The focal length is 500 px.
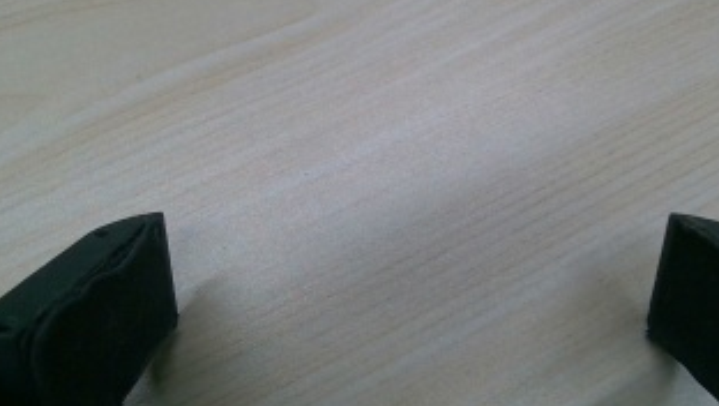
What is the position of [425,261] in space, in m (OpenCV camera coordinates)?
(0.014, 0.013, 0.107)

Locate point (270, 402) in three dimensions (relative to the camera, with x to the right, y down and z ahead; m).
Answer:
(-0.017, 0.038, 0.096)

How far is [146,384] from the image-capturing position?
98 mm

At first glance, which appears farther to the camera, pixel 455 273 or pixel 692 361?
pixel 455 273

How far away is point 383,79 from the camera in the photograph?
0.128 metres

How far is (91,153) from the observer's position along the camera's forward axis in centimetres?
12.0

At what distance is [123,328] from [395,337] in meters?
0.051

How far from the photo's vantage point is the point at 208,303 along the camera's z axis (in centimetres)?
10.5

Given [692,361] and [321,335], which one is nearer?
[692,361]

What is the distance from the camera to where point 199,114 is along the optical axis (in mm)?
124

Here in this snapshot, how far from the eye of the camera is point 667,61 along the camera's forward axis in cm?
12.9

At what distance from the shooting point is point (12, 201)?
11.5cm

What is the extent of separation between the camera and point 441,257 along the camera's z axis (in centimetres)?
10.7

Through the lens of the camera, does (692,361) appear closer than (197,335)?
Yes

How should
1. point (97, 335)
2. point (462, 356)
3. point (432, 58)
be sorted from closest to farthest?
point (97, 335) → point (462, 356) → point (432, 58)

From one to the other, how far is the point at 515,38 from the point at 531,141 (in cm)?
3.2

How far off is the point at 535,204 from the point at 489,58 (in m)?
0.042

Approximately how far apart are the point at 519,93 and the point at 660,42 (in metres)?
0.043

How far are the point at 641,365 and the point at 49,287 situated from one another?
0.340 feet

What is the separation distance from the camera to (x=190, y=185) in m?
0.116

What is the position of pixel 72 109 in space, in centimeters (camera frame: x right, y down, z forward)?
(-7.2, -2.3, 12.6)

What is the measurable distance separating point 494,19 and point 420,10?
0.066 ft

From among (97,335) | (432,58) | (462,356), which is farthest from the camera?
(432,58)
